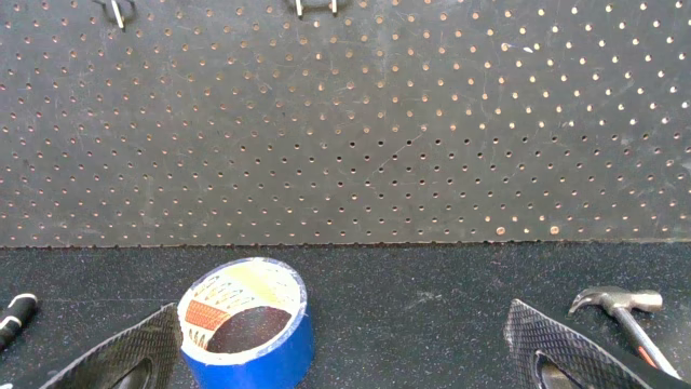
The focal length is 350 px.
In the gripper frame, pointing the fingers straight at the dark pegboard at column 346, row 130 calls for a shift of 2 millimeters to the left and 24 millimeters down.
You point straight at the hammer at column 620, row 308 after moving 203 millimeters to the right and 122 millimeters down.
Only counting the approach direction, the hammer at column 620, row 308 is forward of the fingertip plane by 120 millimeters.
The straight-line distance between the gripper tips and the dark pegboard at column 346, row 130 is 238 millimeters.
